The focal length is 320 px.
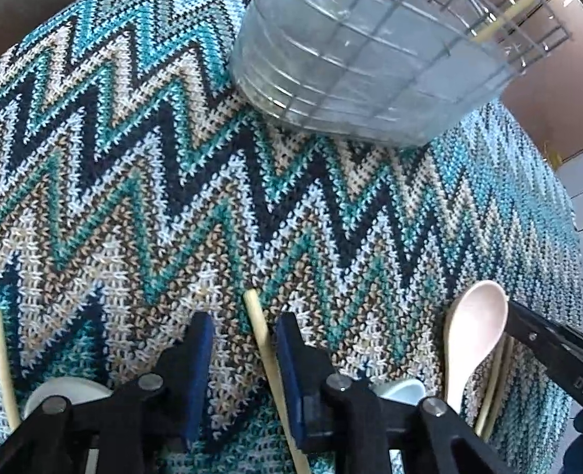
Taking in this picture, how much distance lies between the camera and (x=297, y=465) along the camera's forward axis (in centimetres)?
11.4

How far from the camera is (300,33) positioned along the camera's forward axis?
106 millimetres

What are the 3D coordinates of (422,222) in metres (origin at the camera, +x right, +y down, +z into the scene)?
(0.079, -0.009, 0.182)

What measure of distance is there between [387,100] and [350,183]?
0.159 feet

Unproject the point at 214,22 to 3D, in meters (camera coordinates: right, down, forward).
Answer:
(-0.044, -0.138, 0.168)

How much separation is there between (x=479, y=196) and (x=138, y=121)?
0.237 m

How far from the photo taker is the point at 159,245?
12.0 centimetres

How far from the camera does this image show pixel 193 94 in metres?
0.145

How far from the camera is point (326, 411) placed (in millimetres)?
76

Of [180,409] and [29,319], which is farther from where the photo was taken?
[29,319]

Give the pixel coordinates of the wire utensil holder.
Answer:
(360, 57)

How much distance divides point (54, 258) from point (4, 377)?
54mm

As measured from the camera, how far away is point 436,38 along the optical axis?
0.320 ft

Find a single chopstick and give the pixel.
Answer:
(268, 356)

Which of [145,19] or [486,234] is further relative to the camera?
[486,234]

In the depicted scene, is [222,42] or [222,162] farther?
[222,42]

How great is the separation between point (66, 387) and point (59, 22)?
0.198m

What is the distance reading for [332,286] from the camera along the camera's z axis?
0.479ft

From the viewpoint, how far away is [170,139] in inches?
5.29
